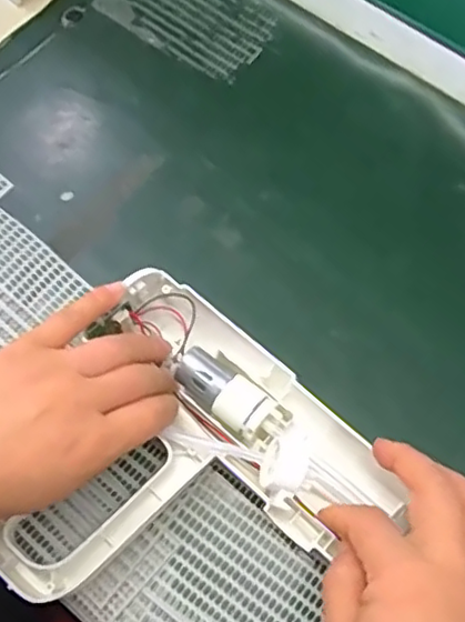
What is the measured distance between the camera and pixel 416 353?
1.381 feet

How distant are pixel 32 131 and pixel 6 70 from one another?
0.195 ft

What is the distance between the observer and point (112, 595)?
0.357 meters

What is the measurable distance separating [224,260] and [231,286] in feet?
0.058

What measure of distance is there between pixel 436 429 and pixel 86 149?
0.293m

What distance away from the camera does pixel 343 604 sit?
0.297 meters

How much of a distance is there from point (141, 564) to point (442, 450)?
0.188m

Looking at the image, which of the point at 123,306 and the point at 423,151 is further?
the point at 423,151

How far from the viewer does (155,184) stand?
447 mm

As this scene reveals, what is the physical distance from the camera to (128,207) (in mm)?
444

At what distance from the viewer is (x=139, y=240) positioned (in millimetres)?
437

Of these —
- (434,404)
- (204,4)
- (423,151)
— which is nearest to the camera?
(434,404)

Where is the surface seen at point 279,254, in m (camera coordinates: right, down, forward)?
(0.031, -0.037, 0.438)

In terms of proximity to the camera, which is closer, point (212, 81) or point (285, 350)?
point (285, 350)

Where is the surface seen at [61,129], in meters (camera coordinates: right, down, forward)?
(-0.118, -0.125, 0.459)

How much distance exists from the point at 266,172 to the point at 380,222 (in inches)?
3.24

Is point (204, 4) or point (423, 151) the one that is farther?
point (204, 4)

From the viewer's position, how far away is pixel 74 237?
43.9cm

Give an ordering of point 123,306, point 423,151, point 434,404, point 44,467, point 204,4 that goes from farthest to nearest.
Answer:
point 204,4 → point 423,151 → point 434,404 → point 123,306 → point 44,467

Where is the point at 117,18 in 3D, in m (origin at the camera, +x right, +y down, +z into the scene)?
(-0.086, -0.218, 0.499)

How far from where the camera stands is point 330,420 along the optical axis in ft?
1.227

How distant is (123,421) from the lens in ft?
1.053

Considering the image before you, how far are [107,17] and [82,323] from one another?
0.901 ft
